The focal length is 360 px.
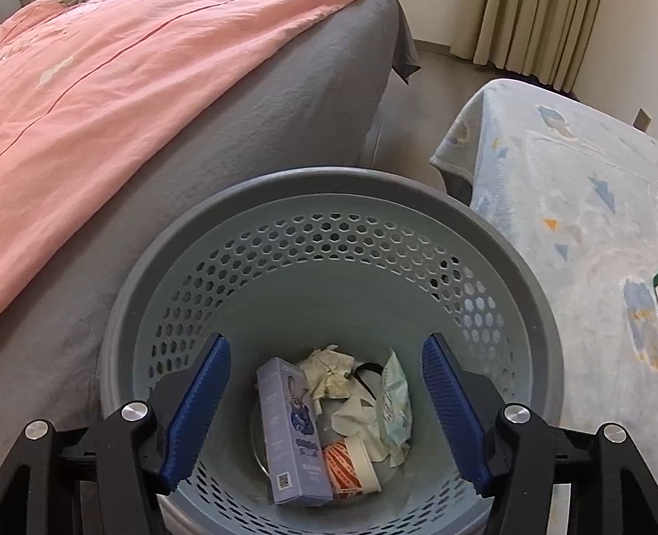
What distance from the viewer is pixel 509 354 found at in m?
0.205

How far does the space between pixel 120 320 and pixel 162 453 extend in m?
0.139

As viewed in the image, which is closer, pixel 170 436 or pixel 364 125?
pixel 170 436

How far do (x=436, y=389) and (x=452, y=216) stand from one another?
166mm

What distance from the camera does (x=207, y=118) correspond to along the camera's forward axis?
0.290 meters

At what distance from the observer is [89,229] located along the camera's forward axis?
0.206 meters

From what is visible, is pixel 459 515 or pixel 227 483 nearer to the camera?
pixel 459 515

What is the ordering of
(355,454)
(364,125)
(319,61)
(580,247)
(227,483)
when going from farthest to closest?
1. (364,125)
2. (319,61)
3. (355,454)
4. (580,247)
5. (227,483)

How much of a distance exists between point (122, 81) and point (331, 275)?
273 mm

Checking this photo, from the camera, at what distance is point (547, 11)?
1.199 m

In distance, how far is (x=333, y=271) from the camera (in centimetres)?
32.4

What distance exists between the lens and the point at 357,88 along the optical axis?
0.567 metres

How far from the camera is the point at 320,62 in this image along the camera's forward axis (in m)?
0.430

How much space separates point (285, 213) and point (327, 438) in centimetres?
25.6

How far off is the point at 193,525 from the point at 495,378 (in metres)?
0.203

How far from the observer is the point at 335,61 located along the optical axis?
45.9 cm

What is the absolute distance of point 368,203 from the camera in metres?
0.269

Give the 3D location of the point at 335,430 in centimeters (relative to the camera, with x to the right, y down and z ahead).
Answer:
(0.8, 18.2, 37.3)

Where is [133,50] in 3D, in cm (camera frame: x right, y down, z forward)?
(-21.1, -23.1, 29.1)

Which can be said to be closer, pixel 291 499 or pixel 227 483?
pixel 227 483

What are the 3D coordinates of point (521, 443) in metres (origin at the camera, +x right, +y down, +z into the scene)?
(0.042, 0.039, 0.064)

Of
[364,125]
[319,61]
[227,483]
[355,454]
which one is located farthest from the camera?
[364,125]

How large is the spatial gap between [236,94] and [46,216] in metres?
0.220
